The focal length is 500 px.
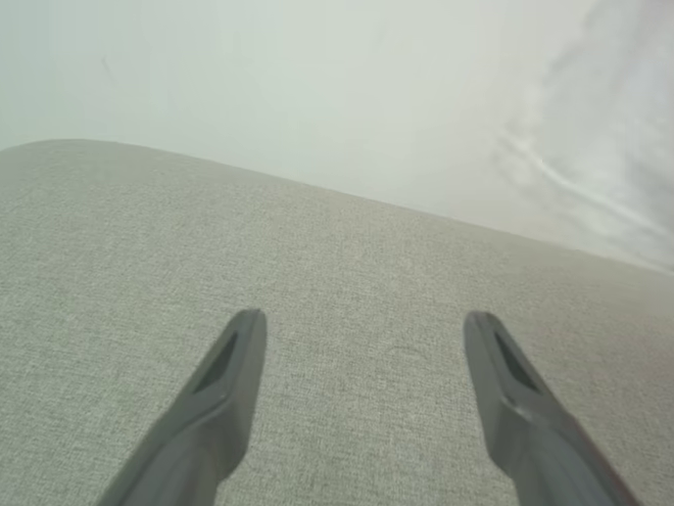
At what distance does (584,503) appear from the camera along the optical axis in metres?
0.06

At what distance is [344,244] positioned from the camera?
372 millimetres

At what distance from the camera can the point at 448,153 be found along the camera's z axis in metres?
0.66

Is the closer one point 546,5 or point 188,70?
point 546,5

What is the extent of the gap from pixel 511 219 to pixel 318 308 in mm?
465

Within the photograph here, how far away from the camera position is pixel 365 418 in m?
0.23

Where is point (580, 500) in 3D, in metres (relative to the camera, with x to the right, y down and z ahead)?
(0.033, 0.033, 0.062)

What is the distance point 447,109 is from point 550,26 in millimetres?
143

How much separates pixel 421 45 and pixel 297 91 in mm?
157

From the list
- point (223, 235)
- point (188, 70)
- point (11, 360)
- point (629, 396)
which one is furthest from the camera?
point (188, 70)

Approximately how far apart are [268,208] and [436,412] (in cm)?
23.0

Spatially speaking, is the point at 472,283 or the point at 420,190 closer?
the point at 472,283

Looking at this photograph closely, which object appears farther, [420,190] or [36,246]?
[420,190]

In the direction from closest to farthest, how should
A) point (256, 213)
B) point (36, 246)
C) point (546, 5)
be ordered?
point (36, 246), point (256, 213), point (546, 5)

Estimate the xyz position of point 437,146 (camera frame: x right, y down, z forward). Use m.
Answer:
(0.130, -0.135, 0.653)

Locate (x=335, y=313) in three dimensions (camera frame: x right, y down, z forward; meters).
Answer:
(0.000, 0.036, 0.291)

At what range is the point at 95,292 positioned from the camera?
0.27 metres

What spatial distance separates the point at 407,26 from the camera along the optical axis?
60.2 centimetres

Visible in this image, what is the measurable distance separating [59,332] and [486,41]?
55.2 cm

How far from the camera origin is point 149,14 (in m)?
0.62

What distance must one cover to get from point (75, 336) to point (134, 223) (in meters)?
0.12

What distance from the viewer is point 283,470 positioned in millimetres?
200

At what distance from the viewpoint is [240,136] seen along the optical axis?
667mm
